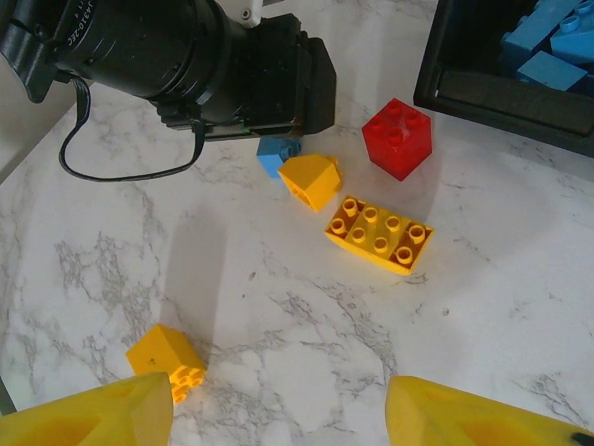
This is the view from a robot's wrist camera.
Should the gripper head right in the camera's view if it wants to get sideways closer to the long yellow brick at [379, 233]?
yes
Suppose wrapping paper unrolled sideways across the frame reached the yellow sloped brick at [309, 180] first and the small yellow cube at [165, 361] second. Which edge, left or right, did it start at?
right
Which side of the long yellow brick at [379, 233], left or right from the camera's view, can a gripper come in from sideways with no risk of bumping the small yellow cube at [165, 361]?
right
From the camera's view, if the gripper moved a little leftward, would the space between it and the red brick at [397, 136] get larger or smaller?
larger
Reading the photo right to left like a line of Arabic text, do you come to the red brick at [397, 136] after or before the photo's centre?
before
